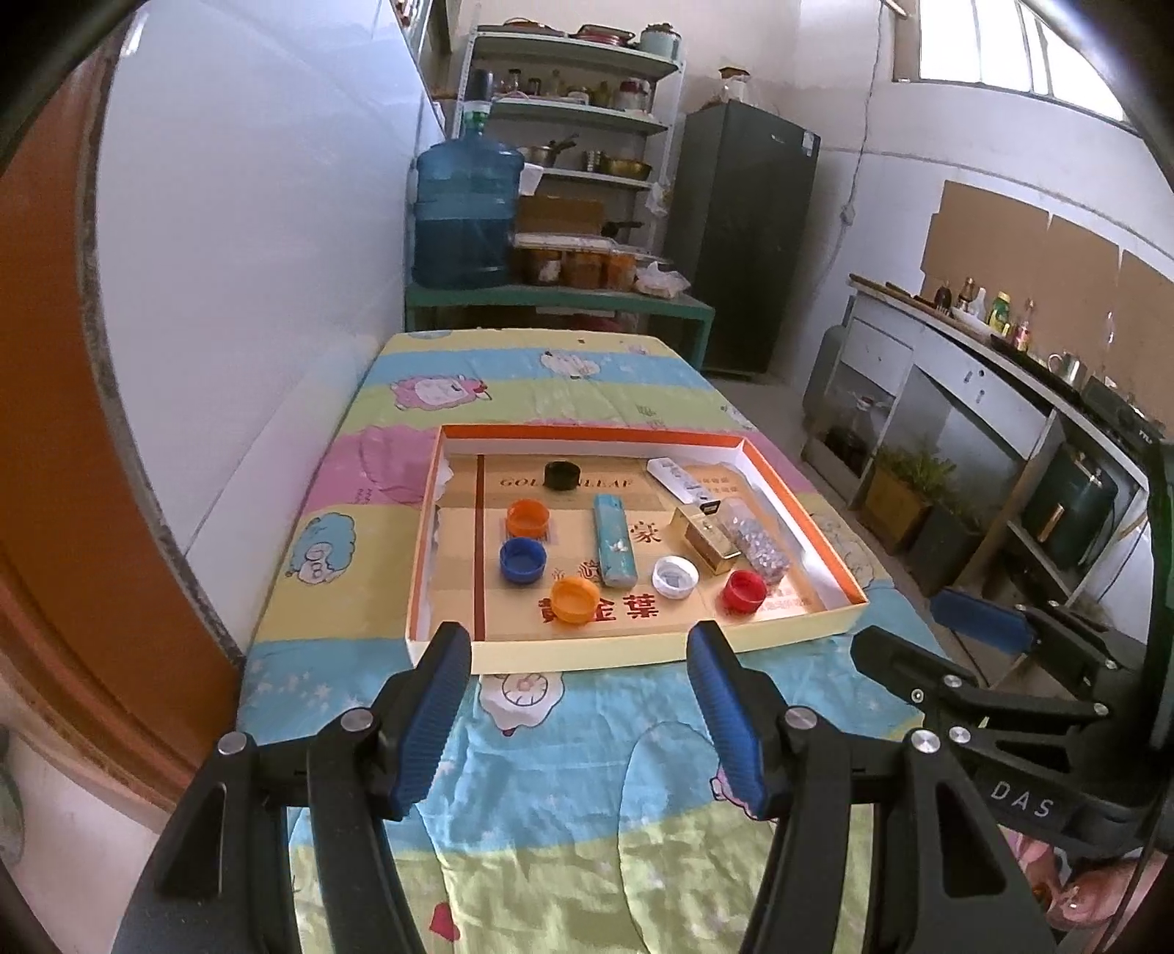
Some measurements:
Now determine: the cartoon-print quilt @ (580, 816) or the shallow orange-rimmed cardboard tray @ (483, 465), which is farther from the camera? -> the shallow orange-rimmed cardboard tray
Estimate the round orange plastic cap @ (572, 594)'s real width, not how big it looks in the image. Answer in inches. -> approx. 1.2 in
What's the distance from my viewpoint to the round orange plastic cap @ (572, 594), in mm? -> approx. 280 mm
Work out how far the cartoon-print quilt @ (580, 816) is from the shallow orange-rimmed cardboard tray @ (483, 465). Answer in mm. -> approx. 295 mm
